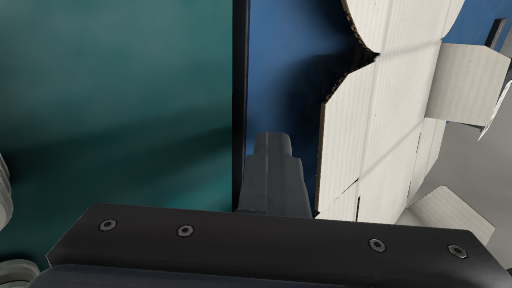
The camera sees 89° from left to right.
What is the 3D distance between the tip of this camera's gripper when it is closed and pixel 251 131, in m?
0.02

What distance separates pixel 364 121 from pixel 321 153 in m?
0.06

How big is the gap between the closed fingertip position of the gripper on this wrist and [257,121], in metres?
0.03

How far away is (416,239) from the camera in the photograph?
71 mm

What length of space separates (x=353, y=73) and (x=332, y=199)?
0.09 meters

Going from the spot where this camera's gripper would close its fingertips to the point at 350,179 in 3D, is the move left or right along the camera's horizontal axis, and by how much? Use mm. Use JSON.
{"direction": "right", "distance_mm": 64}

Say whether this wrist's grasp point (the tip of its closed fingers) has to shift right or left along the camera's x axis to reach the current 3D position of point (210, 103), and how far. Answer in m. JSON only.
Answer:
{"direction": "left", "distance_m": 0.036}

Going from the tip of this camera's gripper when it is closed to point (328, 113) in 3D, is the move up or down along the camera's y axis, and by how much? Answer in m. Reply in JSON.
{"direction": "up", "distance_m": 0.019}

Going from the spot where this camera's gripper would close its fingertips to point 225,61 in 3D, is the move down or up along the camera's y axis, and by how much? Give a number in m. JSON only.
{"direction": "up", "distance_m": 0.047}

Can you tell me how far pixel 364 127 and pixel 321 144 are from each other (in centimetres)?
6.2

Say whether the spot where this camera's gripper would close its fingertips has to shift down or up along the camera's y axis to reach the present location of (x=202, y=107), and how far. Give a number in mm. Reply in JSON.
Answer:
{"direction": "up", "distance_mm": 22}

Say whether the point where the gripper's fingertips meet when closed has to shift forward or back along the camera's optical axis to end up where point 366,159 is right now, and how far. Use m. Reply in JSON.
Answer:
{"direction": "forward", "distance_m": 0.058}

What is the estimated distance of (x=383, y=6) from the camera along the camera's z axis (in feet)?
0.55

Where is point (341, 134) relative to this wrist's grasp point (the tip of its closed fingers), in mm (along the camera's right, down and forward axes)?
(46, -8, 8)

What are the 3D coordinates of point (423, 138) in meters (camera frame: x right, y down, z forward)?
(0.244, -0.008, 0.383)

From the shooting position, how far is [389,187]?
0.995 ft

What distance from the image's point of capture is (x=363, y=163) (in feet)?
0.72

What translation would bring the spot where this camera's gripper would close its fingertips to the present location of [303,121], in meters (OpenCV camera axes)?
(0.030, -0.020, 0.056)

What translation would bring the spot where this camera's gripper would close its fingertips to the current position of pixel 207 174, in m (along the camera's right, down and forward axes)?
(-0.041, 0.018, 0.006)

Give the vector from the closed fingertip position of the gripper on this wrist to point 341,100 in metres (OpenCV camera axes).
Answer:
(0.042, -0.028, -0.005)
